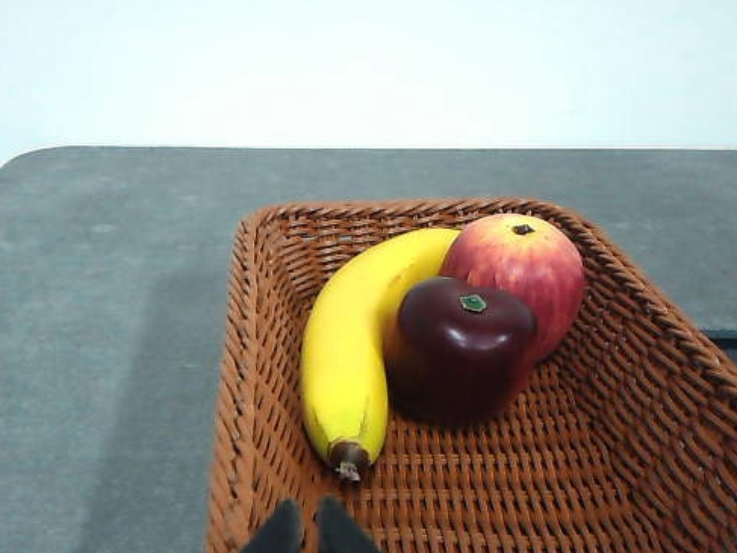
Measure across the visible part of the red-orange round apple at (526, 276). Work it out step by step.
Real size ≈ 6.7 cm
Opposite edges: (469, 223), (573, 319)
Apparent size = √((573 - 469)² + (319 - 223)²) = 142 px
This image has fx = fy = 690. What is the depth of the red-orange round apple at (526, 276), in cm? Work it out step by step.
Distance from the camera = focal length × real size / apparent size = 690 × 6.7 / 142 = 32.6 cm
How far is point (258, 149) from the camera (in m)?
0.70
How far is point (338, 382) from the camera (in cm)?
27.1
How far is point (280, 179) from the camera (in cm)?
62.7
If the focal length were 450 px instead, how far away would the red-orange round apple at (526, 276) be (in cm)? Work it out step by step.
Distance from the camera = focal length × real size / apparent size = 450 × 6.7 / 142 = 21.2 cm
